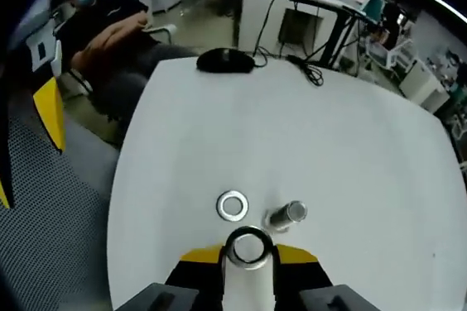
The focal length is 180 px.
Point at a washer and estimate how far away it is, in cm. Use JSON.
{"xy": [230, 193], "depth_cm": 20.2}
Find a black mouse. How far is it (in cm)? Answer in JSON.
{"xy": [221, 60], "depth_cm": 28.4}
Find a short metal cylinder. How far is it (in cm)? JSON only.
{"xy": [290, 214], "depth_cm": 13.1}
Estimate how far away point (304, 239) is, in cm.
18.8
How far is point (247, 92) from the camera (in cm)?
28.1
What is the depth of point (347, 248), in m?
0.185
